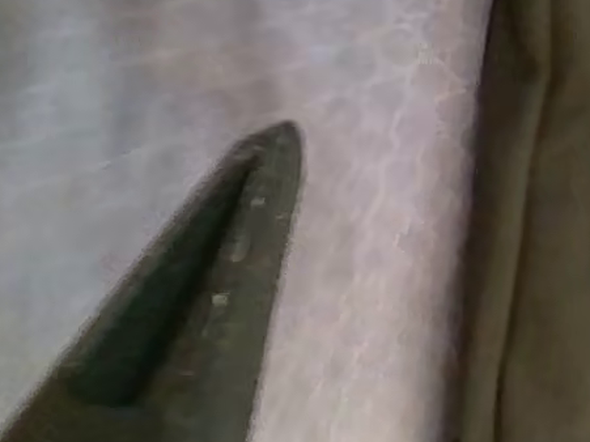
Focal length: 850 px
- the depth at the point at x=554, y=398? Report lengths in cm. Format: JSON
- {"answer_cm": 19.1}
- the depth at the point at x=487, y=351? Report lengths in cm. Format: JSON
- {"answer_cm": 18.2}
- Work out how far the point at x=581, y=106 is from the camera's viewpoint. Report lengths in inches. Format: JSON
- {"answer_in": 6.4}
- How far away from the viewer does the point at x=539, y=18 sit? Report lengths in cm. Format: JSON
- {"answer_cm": 15.0}
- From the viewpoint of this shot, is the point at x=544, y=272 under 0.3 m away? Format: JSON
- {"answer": true}
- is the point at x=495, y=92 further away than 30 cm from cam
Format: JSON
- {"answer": false}
